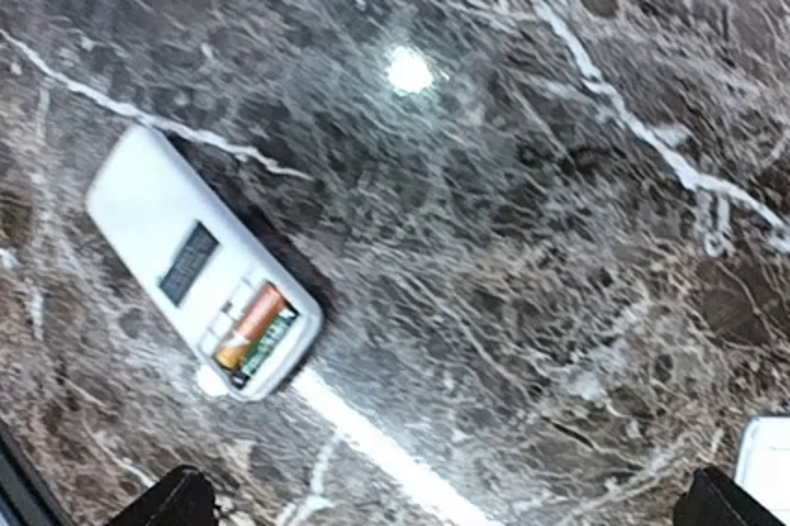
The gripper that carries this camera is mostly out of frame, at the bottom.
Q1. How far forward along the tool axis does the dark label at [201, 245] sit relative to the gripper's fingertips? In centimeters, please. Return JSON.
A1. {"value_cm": 15.3}

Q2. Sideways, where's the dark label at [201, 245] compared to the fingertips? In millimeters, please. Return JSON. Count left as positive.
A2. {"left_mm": 102}

